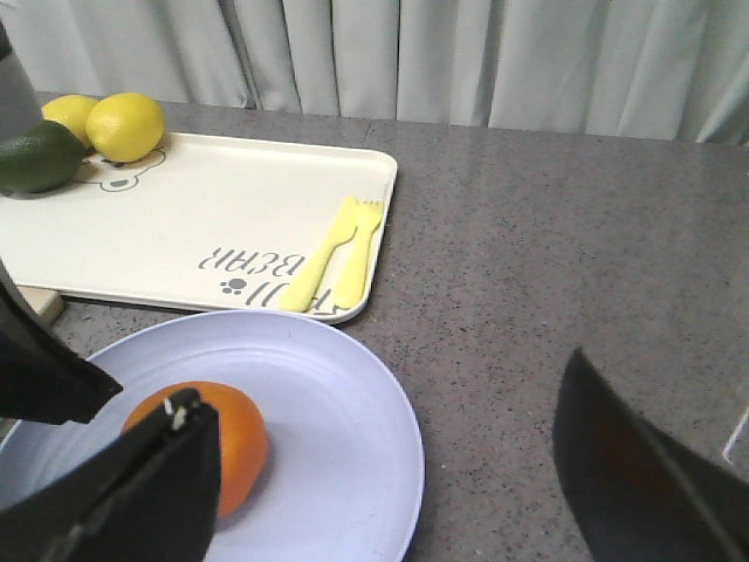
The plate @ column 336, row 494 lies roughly 22.4 centimetres from the fingertips.
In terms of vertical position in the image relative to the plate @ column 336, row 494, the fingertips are further up.
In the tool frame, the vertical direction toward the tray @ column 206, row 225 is down.
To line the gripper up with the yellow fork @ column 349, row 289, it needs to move 2.2 centimetres left.
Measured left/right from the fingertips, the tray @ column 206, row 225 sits 15.3 centimetres left.
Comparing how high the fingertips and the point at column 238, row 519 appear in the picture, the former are higher.
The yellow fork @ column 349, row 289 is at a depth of 44.7 centimetres.
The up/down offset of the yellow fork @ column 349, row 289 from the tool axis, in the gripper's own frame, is 10.2 centimetres down.
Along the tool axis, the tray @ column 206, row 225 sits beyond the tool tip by 40.0 centimetres.
